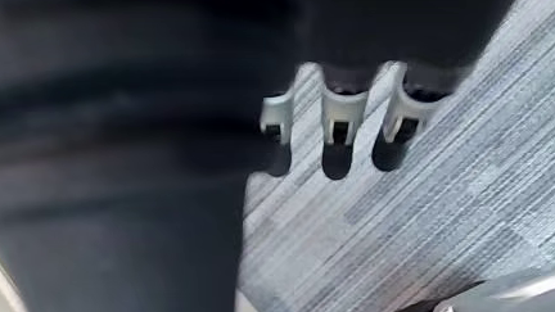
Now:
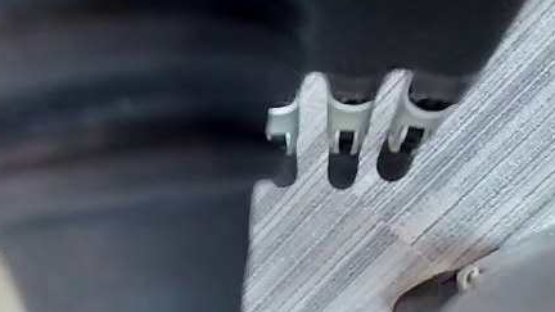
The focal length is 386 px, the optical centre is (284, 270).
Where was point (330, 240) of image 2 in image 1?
[442, 241]
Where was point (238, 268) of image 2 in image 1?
on the gripper
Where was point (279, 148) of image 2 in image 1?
on the gripper
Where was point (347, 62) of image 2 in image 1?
on the gripper
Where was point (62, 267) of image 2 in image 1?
on the gripper
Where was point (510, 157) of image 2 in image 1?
out of view
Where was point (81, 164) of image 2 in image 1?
on the gripper
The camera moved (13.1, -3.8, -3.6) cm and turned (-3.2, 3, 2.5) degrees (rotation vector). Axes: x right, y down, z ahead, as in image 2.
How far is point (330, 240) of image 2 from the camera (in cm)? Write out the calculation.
Match in image 1: (442, 241)
Lens distortion: small
Corrected for the turn = (442, 241) rotated by (3.2, -3, -2.5) degrees = (418, 214)
Parallax in x = 418 - 330 = 88 px
Pixels from centre = 418 - 284 = 134 px
Depth = (focal length × move right - pixels from centre × move ahead) / parallax = (386 × 13.1 - 134 × (-3.6)) / 88 = (5056.6 - (-482.4)) / 88 = 5539 / 88 = 62.9 cm
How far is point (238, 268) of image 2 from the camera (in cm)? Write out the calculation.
Match in image 1: it moves with the camera, so can't triangulate
Depth by eye ≈ 6.1 cm
